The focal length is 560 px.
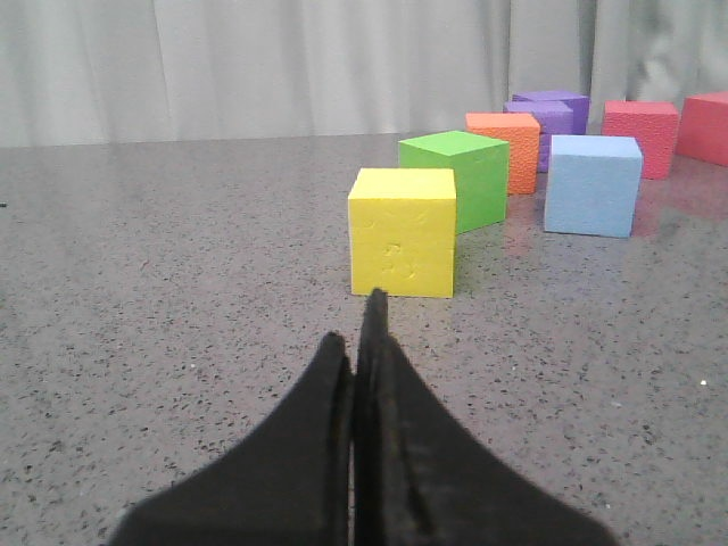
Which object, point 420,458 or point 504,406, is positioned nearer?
point 420,458

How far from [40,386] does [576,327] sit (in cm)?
26.5

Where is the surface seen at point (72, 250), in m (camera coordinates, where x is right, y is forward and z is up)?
(-0.215, 0.412, -0.002)

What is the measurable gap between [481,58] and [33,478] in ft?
2.197

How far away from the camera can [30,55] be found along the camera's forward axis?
0.707 metres

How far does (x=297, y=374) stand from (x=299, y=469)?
0.200 m

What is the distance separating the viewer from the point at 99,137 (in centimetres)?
74.5

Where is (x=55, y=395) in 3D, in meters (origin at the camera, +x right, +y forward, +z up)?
(-0.141, 0.256, -0.067)

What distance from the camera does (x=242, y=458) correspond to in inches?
2.77

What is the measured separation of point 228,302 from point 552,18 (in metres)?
0.576

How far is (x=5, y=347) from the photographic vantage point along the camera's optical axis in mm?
295

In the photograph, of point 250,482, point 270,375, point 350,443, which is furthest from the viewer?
point 270,375

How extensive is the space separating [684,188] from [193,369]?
442 mm

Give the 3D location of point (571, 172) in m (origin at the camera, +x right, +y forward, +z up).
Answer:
(0.144, 0.392, 0.053)

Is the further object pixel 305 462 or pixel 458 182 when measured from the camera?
pixel 458 182

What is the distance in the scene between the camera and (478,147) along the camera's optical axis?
40.3 cm

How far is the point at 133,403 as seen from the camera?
9.80 inches

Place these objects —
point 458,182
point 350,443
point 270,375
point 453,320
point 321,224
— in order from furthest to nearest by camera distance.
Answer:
point 321,224
point 458,182
point 453,320
point 270,375
point 350,443

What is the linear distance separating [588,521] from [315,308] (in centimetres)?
26.5

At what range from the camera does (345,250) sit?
0.395m

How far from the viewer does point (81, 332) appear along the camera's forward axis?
305 mm

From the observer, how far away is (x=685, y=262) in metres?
0.360

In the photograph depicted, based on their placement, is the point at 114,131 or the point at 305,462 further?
the point at 114,131
